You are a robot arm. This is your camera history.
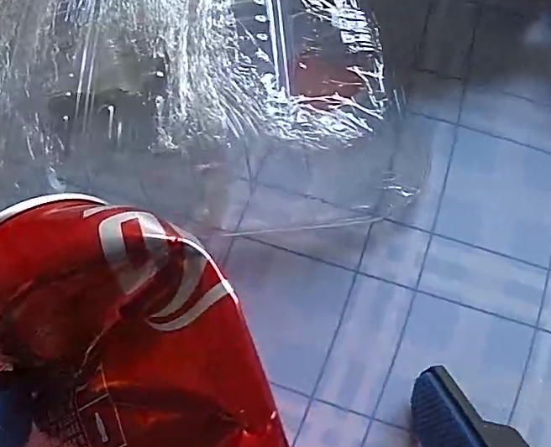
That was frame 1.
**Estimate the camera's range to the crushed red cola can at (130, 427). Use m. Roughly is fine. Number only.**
0.09

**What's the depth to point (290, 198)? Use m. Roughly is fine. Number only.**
0.14

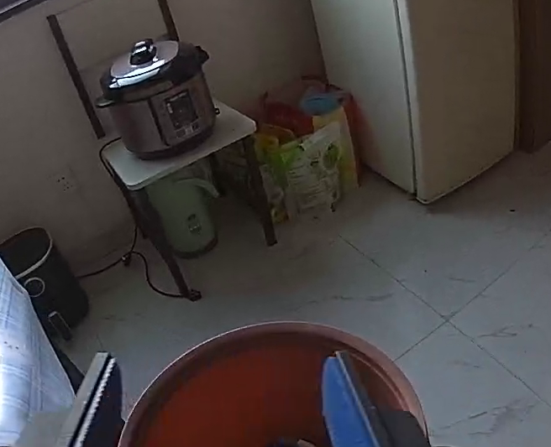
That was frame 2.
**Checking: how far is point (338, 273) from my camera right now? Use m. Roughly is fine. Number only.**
1.50

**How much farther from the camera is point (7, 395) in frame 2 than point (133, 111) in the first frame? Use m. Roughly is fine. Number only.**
0.28

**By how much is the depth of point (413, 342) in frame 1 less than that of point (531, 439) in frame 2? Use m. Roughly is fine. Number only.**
0.85

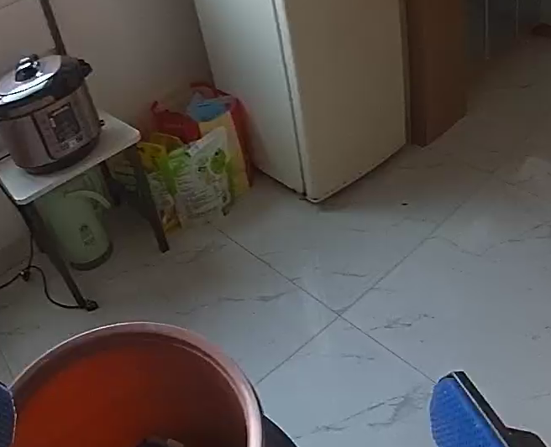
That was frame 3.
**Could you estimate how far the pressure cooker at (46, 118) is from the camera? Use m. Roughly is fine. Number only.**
1.18

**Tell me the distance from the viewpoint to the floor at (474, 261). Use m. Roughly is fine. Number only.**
1.41

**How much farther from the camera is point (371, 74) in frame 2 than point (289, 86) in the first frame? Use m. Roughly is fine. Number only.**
1.38

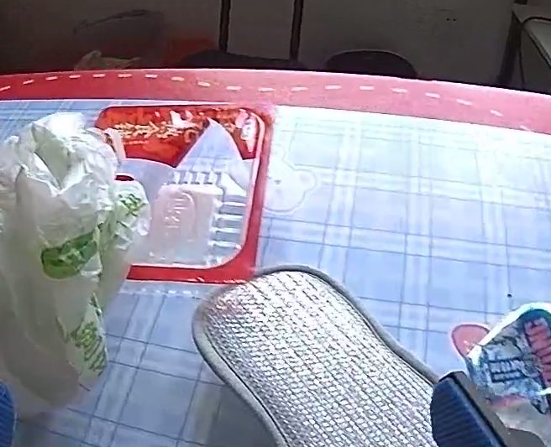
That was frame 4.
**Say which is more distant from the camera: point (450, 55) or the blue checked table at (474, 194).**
point (450, 55)

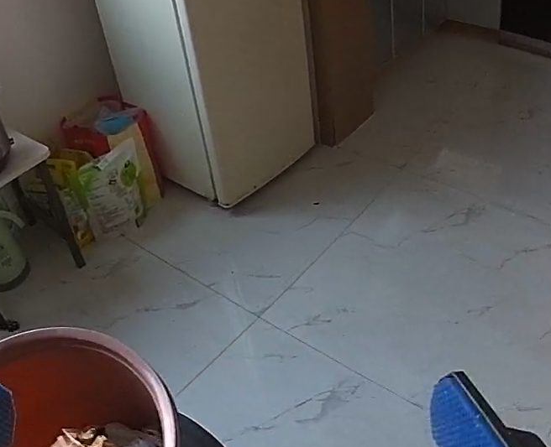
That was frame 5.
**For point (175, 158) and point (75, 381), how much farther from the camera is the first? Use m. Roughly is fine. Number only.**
1.24

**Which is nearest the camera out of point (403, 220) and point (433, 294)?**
point (433, 294)

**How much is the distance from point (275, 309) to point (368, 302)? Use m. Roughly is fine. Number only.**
0.25

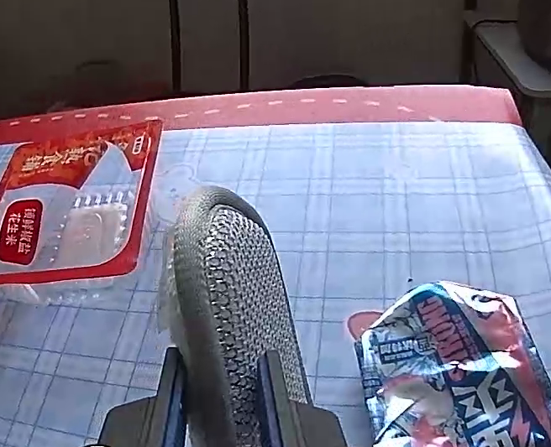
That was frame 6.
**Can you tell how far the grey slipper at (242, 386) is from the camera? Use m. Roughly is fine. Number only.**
0.11

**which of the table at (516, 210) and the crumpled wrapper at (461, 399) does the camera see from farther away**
table

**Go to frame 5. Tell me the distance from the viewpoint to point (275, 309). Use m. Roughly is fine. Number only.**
1.37

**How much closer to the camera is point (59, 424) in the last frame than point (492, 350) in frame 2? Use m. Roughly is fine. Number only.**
0.92

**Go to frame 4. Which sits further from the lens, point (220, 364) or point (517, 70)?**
point (517, 70)

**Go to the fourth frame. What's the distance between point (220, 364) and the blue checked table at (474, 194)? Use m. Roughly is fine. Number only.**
0.21

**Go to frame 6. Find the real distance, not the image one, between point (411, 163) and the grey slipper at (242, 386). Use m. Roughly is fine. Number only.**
0.28

